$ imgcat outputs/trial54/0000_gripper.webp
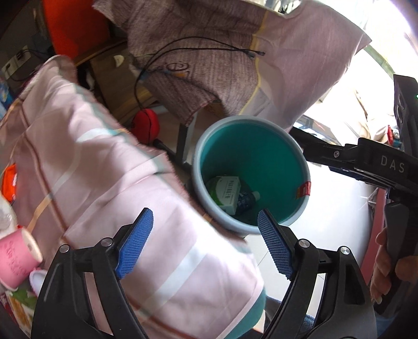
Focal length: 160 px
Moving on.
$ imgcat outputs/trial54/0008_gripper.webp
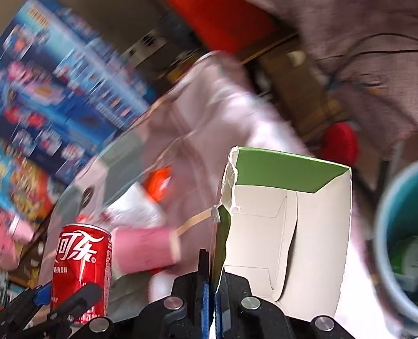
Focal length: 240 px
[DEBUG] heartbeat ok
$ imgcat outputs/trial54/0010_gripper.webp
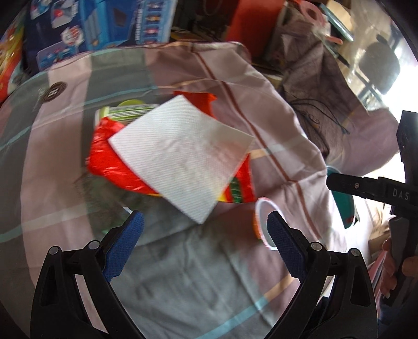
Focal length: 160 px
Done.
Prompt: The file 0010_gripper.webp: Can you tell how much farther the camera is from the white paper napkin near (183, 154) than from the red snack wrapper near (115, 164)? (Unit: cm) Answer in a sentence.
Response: The white paper napkin near (183, 154) sits 4.2 centimeters further back.

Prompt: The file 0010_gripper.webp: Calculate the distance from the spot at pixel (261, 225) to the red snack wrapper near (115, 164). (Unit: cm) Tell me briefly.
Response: Close to 17.9 centimeters.

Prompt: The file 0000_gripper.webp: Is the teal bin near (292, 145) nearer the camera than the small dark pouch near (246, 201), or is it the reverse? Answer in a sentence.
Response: The nearer one is the teal bin.

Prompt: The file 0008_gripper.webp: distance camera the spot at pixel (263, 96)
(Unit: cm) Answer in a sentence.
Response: That's 67.2 centimeters.

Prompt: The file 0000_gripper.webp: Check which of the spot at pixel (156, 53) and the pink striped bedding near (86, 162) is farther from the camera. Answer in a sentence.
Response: The spot at pixel (156, 53) sits farther back.

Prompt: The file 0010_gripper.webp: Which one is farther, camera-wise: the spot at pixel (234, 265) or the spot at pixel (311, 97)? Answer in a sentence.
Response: The spot at pixel (311, 97) is farther.

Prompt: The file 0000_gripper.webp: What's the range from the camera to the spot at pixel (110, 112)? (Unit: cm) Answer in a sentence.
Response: It's about 53.7 centimeters away.

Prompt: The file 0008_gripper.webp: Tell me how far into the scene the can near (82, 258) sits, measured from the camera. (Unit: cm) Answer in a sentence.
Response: It's roughly 16.8 centimeters from the lens.

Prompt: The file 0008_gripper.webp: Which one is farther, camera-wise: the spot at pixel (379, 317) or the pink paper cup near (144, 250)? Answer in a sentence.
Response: The pink paper cup near (144, 250) is further away.

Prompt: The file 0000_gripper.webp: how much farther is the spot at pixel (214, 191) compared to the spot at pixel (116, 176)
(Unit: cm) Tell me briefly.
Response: Around 27.9 centimeters deeper.

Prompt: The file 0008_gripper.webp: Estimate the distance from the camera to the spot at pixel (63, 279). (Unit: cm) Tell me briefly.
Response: Somewhere near 15.6 centimeters.

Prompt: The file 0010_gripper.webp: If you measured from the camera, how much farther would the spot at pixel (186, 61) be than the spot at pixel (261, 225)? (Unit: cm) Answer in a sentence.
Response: The gap is 16.9 centimeters.

